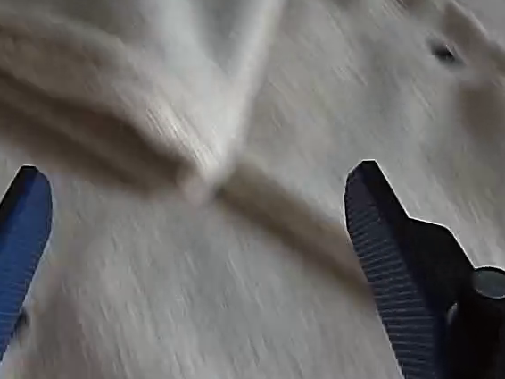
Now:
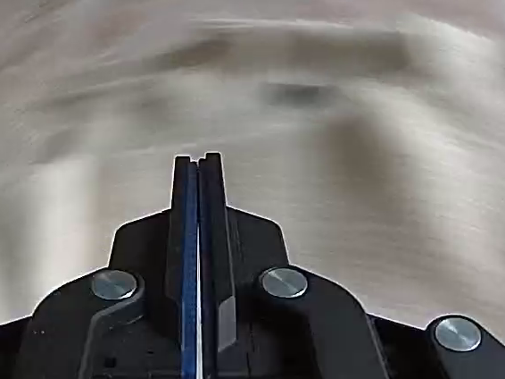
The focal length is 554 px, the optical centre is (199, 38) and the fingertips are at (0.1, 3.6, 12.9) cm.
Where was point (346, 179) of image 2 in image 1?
[474, 129]
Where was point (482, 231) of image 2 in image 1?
out of view
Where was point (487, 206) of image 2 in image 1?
out of view
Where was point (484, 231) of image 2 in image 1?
out of view
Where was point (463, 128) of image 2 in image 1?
out of view
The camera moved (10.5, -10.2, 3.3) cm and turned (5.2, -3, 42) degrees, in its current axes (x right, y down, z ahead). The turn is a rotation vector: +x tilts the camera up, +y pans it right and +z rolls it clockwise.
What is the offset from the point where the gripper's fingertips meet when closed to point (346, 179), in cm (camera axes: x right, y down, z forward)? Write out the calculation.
In image 1: (474, 129)
Lens distortion: too large to triangulate
Estimated depth ≈ 21.8 cm
Right of the camera ≈ 6.1 cm
Down from the camera ≈ 5.8 cm
From the fingertips = (right, down, depth) − fingertips = (6.1, 5.8, 21.8) − (0.1, 3.6, 12.9) = (6.0, 2.2, 8.9) cm
Between the fingers? no
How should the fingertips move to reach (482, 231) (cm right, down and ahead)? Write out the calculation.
In image 1: out of view, so can't triangulate
Estimated depth ≈ 17.7 cm
Right of the camera ≈ 10.5 cm
Down from the camera ≈ 7.2 cm
From the fingertips = (right, down, depth) − fingertips = (10.5, 7.2, 17.7) − (0.1, 3.6, 12.9) = (10.4, 3.6, 4.8) cm
Between the fingers? no
